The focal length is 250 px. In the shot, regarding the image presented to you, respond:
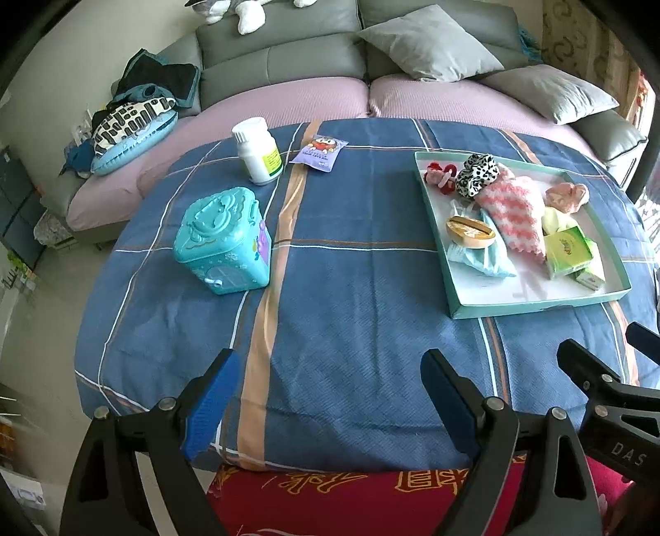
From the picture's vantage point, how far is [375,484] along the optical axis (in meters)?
0.126

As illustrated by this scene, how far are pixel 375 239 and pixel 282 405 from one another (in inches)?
7.38

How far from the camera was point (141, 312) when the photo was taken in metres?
0.256

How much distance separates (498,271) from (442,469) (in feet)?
0.596

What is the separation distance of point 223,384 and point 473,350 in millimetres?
192

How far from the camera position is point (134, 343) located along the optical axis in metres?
0.233

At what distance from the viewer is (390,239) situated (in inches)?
10.34

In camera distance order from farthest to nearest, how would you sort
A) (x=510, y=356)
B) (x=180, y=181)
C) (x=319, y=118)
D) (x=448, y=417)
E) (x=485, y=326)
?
(x=319, y=118), (x=180, y=181), (x=485, y=326), (x=510, y=356), (x=448, y=417)

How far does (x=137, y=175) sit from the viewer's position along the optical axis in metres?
0.643

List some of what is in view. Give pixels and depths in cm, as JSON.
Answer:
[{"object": "blue quilt", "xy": [350, 288], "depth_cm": 23.7}]

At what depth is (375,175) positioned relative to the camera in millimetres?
326

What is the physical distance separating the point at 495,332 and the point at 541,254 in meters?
0.109

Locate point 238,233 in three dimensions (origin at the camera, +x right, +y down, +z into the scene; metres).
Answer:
(-0.074, -0.041, 0.195)

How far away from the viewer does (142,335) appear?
0.780ft

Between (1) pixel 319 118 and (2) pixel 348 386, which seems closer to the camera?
(2) pixel 348 386

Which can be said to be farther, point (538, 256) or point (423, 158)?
point (423, 158)

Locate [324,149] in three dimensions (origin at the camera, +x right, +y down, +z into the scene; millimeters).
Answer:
(-6, -206, 349)

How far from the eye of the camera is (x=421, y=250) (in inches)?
9.77
